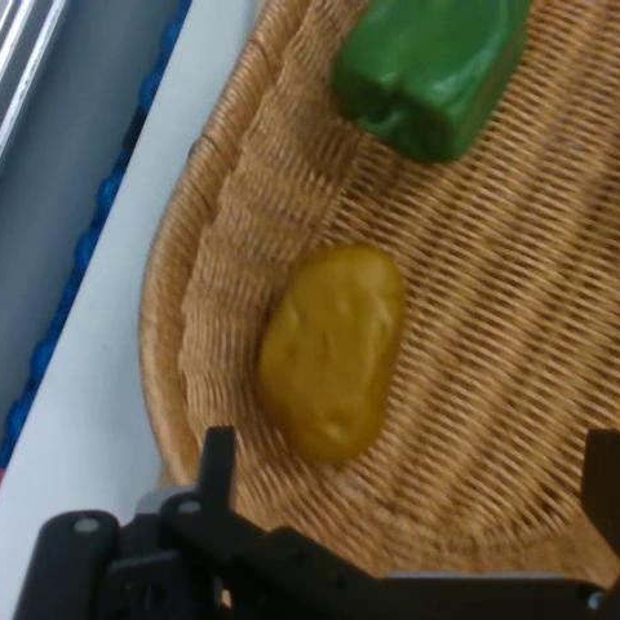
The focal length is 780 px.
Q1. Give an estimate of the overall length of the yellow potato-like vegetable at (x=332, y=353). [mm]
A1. Approximately 93 mm.

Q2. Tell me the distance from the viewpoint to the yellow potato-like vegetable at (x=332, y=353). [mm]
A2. Approximately 319 mm.

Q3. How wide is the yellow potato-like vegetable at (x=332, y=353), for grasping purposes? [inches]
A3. Approximately 2.2 in.

